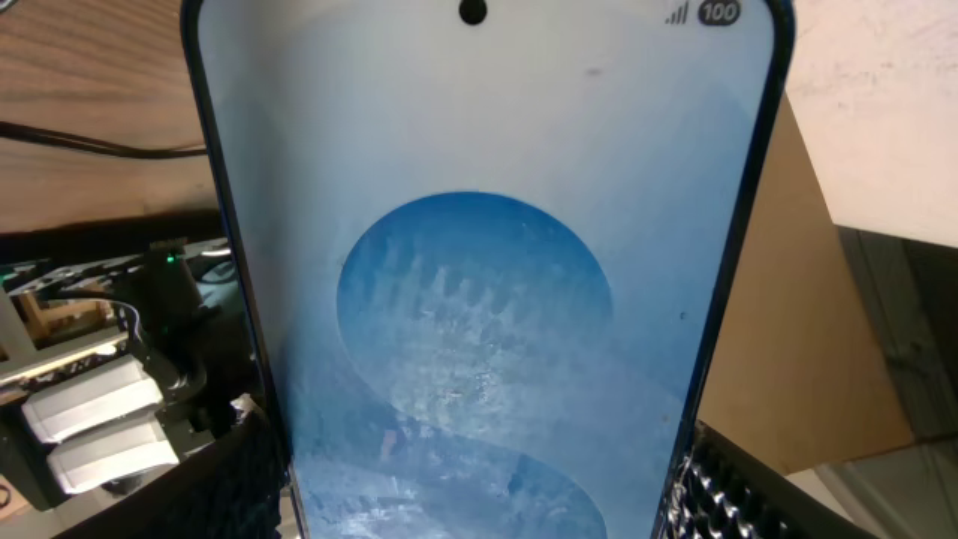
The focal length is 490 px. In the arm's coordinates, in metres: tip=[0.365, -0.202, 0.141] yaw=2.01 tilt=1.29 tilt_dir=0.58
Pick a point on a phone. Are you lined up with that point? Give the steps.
Phone: at (487, 156)
Spot straight below the gripper: (477, 442)
Offset right in the picture: about 0.024 m
Offset up in the picture: about 0.020 m
Picture right, in the arm's axes = (cos(yaw), sin(yaw)) = (cos(2.01), sin(2.01)) = (-0.425, 0.905)
Picture up, in the arm's axes = (-sin(yaw), cos(yaw)) = (-0.905, -0.425)
Move = offset right * picture right + offset up * picture up = 0.024 * (-0.425, 0.905) + 0.020 * (-0.905, -0.425) = (-0.028, 0.013) m
Goal = tip + move = (0.365, -0.202) + (-0.028, 0.013) = (0.337, -0.189) m
Length of the move = sqrt((-0.028)^2 + 0.013^2) = 0.031 m
Lined up (within 0.02 m)? 0.031 >= 0.02, so no
